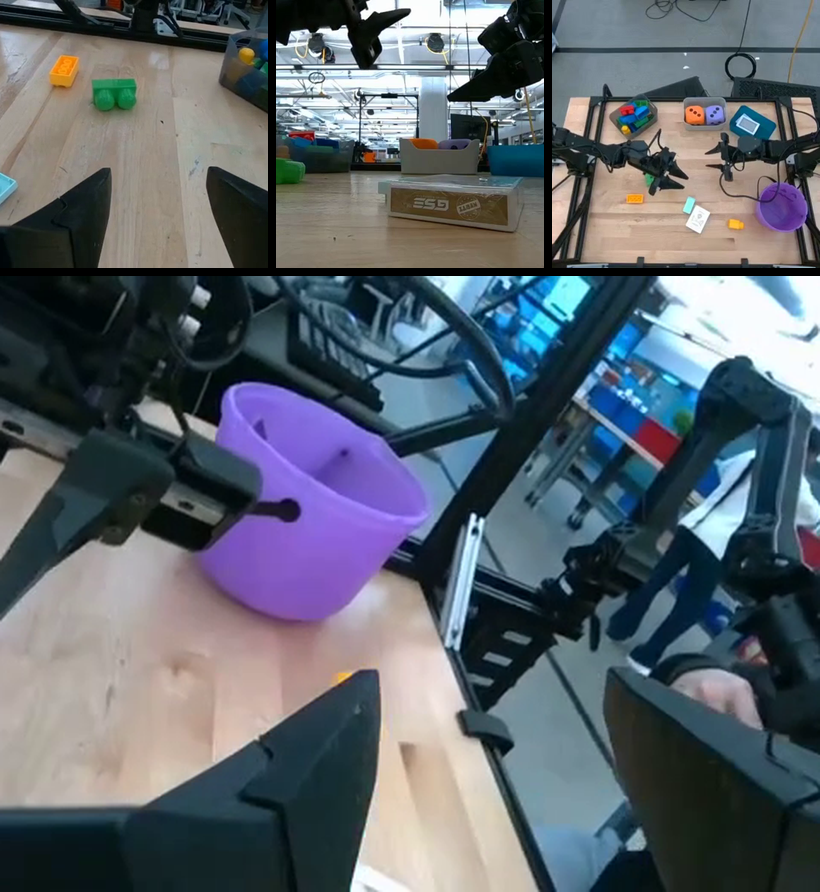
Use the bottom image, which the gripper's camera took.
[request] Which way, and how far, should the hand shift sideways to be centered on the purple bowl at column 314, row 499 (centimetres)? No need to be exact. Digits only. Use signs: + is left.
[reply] 9
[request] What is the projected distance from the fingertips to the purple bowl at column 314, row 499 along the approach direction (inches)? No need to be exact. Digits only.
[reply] 11
